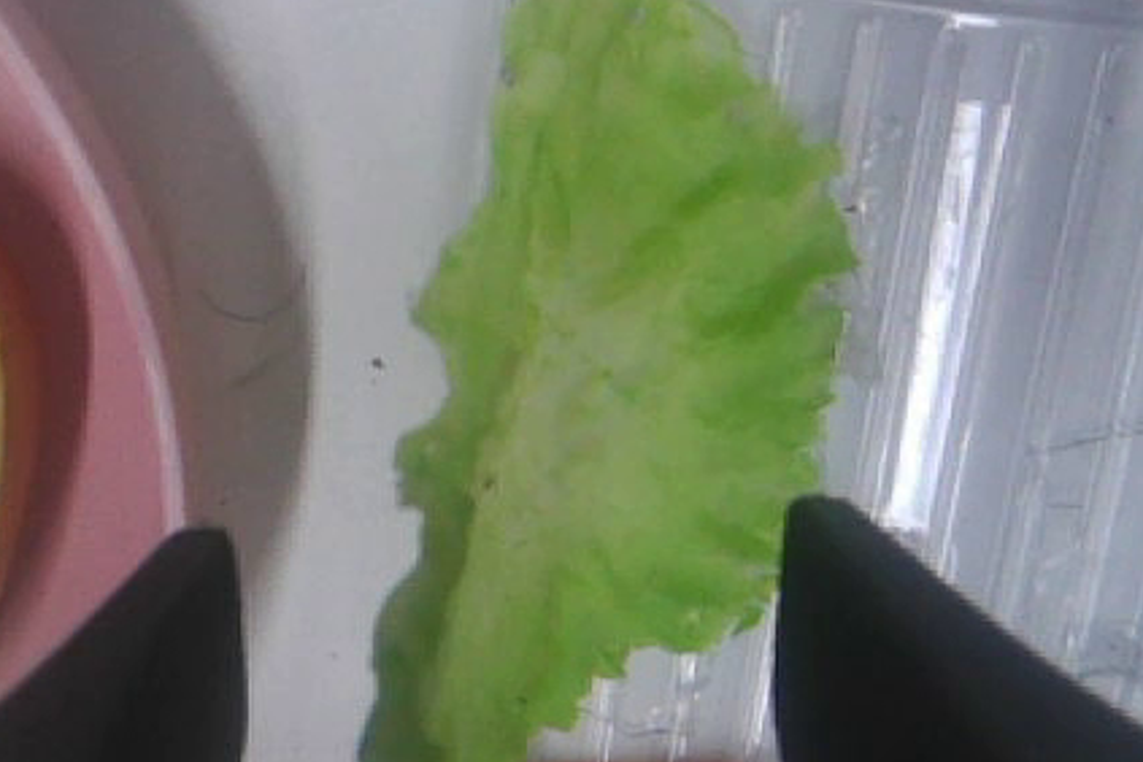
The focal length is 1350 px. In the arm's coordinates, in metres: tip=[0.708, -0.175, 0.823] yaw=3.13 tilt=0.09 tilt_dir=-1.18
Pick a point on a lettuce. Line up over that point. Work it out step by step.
Lettuce: at (630, 317)
Going straight down, the gripper lands at: (490, 439)
Error right in the image ≈ 0.019 m
Error up in the image ≈ 0.006 m
Image right, in the arm's axes = (cos(yaw), sin(yaw)) = (cos(3.13), sin(3.13)) = (-1.000, 0.012)
Image up, in the arm's axes = (-sin(yaw), cos(yaw)) = (-0.012, -1.000)
Move = error right * image right + error up * image up = 0.019 * (-1.000, 0.012) + 0.006 * (-0.012, -1.000) = (-0.019, -0.006) m
New position = tip + move = (0.708, -0.175) + (-0.019, -0.006) = (0.689, -0.181) m
Length of the move = sqrt((-0.019)^2 + (-0.006)^2) = 0.01992 m
Already lined up (within 0.02 m)? 0.01992 < 0.02, so yes
